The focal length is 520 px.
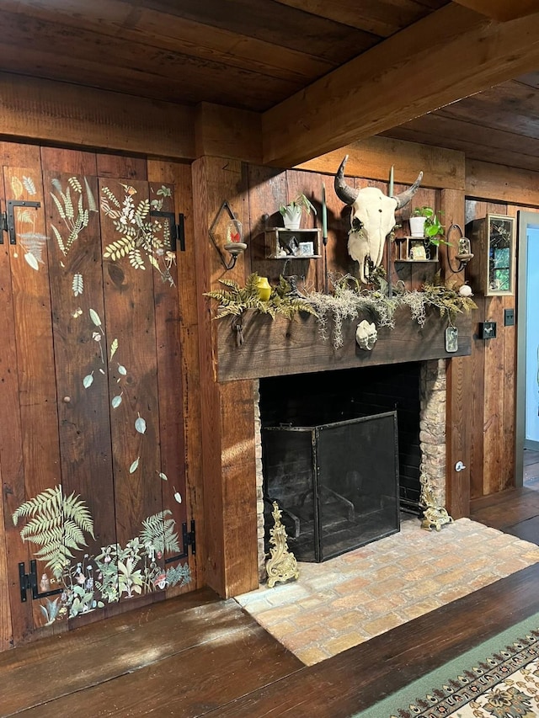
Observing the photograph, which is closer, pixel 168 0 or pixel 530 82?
pixel 168 0

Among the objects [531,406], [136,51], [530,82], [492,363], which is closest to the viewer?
[136,51]

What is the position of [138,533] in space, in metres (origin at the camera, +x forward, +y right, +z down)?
(2.43, -0.61, 0.81)

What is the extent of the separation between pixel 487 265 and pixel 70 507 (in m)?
2.90

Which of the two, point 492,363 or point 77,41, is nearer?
point 77,41

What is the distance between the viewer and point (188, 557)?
2562 mm

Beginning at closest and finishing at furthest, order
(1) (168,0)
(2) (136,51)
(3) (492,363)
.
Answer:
(1) (168,0), (2) (136,51), (3) (492,363)

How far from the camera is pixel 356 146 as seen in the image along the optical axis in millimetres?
2828

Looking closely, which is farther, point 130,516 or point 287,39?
point 130,516

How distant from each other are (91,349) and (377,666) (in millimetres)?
1719

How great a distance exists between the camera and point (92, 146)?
2223mm

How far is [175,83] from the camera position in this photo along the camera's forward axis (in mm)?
2160

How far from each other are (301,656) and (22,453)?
139cm

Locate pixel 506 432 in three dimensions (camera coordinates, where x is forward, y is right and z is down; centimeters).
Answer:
(390, 176, 55)

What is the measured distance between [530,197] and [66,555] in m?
3.79

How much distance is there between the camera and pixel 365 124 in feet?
6.60

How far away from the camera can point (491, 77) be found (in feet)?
5.40

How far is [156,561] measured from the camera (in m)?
2.47

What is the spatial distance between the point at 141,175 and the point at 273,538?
6.07 ft

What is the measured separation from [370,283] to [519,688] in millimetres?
1929

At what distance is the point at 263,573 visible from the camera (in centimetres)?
261

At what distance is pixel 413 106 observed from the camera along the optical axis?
1.86m

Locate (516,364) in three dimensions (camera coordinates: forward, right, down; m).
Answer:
(3.92, 1.85, 0.04)
